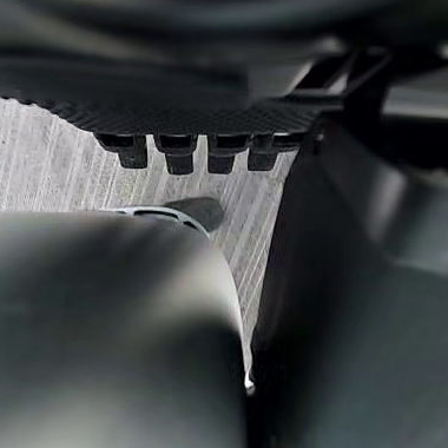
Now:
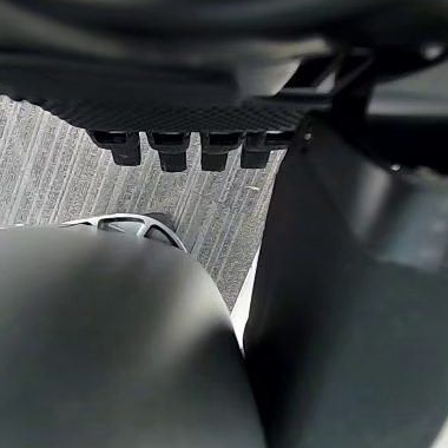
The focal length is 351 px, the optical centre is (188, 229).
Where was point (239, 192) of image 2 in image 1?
hidden
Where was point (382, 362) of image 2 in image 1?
moved
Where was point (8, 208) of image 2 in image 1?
[63, 194]
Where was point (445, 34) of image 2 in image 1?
on the gripper
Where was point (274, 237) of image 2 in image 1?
on the gripper
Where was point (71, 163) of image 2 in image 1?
hidden
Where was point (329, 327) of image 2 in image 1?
on the gripper
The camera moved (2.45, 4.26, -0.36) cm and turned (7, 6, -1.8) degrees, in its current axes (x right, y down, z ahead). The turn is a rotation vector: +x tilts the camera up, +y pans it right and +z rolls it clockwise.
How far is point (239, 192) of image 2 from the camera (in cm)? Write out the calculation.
Match in image 1: hidden, so can't triangulate
Depth ≈ 63.7 cm
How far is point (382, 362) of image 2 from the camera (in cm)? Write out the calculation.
Match in image 1: it moved, so can't triangulate
Depth ≈ 5.0 cm
